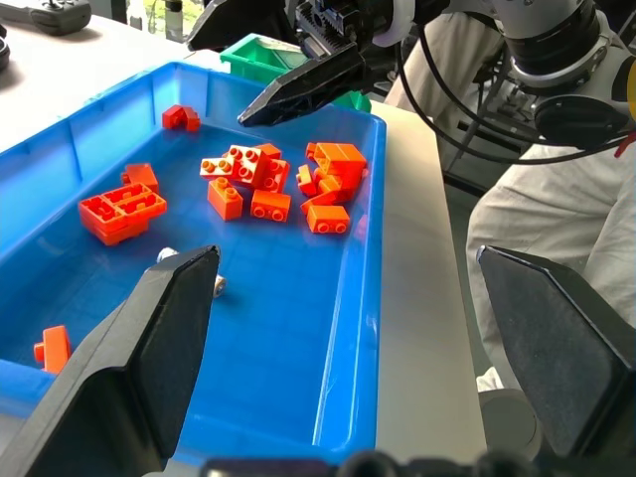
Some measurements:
Between pixel [358, 170] and pixel [435, 164], which is further from where the shot was taken?

The farther one is pixel [435, 164].

I'd like to know the distance between the green bin near [260, 51] and pixel [630, 434]. In centimeters, please.

Estimated: 55.7 cm.

what's the real distance pixel [358, 170] to pixel [108, 98]
In centimeters, please.

The distance is about 21.2 cm.

Which one is closer to the lens, the green bin near [260, 51] or pixel [231, 269], in this image?

Pixel [231, 269] is closest.

Where along the depth axis is pixel [630, 434], counting from the camera, in centimeters?

It's roughly 6.0 cm from the lens.

